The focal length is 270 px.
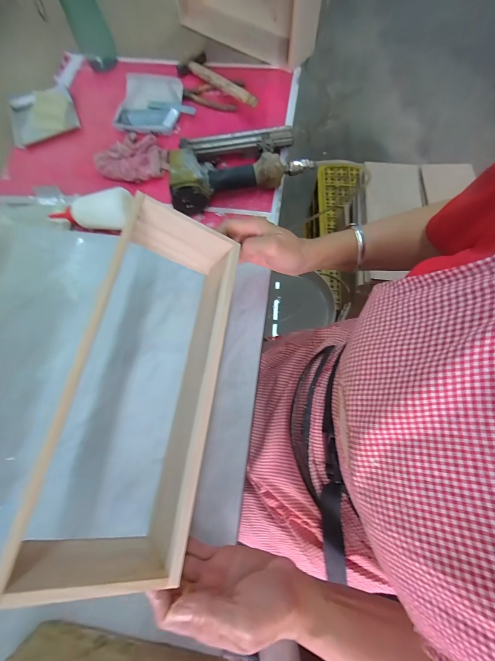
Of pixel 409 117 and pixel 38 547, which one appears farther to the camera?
pixel 409 117

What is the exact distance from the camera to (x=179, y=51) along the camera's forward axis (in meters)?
0.722

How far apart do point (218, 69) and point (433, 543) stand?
88.9 cm

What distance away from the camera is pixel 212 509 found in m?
0.329

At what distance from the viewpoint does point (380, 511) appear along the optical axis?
0.634 ft

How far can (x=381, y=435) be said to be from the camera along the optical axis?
0.647 feet

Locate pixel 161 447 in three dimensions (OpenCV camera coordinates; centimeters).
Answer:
(-11.2, 15.2, 35.6)

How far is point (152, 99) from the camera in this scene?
0.590 m

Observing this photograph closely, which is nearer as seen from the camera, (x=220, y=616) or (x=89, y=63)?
(x=220, y=616)

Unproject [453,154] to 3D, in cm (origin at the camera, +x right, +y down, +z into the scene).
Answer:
(120.9, -103.2, 160.9)

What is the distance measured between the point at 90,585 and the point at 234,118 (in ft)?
2.444

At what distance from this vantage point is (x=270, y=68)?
63.5cm

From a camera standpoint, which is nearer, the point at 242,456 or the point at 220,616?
the point at 220,616

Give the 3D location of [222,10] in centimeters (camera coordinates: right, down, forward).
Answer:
(-6.1, -79.7, 68.4)

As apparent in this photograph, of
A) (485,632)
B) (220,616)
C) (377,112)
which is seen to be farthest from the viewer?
(377,112)

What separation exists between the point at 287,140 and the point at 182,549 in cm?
62.4

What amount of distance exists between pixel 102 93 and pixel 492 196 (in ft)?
2.656

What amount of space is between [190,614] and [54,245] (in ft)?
1.755

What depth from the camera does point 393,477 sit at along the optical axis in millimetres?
189

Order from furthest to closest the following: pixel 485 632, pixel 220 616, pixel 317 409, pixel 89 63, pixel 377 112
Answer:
1. pixel 377 112
2. pixel 89 63
3. pixel 317 409
4. pixel 220 616
5. pixel 485 632

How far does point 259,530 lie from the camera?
0.423m

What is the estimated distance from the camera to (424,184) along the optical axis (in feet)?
2.317

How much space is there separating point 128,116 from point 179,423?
0.644 m
